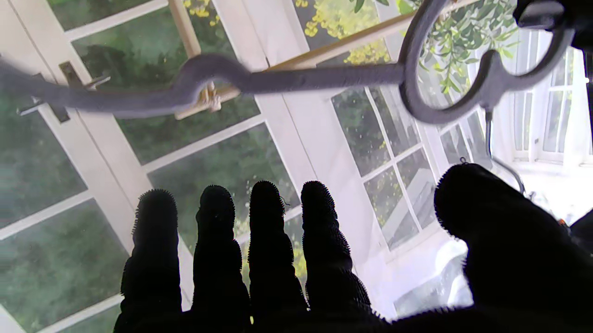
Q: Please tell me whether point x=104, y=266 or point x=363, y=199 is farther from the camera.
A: Point x=363, y=199.
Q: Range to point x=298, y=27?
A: About 44.1 centimeters.
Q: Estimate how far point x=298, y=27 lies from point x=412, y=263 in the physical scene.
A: About 57.3 centimeters.
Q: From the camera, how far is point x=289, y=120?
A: About 45.8 centimeters.
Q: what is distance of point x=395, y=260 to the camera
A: About 58.6 centimeters.
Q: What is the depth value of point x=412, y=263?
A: About 60.2 centimeters.
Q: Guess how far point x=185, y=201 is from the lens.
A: About 44.1 centimeters.
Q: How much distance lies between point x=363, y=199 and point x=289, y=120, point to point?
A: About 23.1 centimeters.
